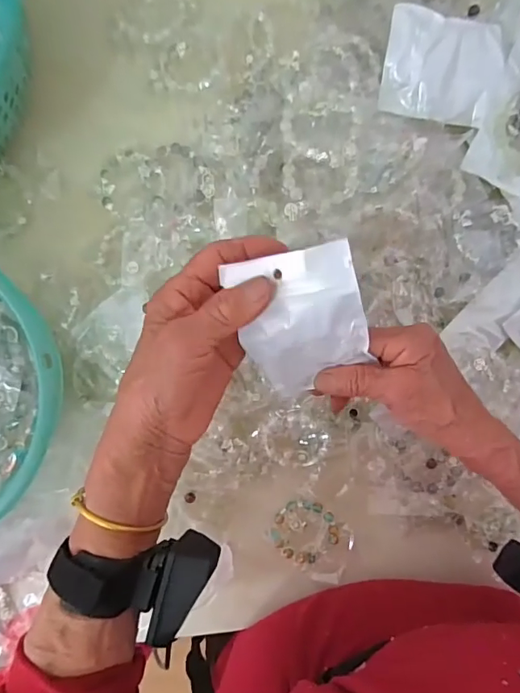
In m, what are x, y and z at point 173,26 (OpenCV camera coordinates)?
(-0.072, -0.274, 0.434)

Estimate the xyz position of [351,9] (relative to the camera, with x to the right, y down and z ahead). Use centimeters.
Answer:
(8.0, -28.9, 42.5)

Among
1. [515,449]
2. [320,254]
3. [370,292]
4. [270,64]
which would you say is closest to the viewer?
[320,254]

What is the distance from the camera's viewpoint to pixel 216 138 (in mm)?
413

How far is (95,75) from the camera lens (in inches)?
17.54

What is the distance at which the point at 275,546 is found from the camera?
0.417 metres

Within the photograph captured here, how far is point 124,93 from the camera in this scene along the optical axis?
0.442 m

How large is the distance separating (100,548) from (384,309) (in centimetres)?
27.1

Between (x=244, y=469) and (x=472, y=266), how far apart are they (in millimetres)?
267

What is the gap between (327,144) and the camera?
37.0 cm

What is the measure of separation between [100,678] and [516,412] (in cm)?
37.0

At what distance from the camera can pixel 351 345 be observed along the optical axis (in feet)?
0.943

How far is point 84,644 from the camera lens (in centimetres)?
25.4

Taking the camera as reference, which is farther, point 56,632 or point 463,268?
point 463,268

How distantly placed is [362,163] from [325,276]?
171 mm

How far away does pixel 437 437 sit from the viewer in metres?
0.290

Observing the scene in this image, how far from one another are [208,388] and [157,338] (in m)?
0.048

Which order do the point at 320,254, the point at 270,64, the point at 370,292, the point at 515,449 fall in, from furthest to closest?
the point at 270,64 → the point at 370,292 → the point at 515,449 → the point at 320,254

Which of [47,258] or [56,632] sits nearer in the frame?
[56,632]

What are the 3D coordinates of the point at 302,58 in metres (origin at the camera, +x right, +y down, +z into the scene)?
(0.037, -0.237, 0.407)

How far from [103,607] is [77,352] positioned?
8.76 inches

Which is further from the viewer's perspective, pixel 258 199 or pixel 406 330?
pixel 258 199

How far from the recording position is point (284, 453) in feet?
1.342
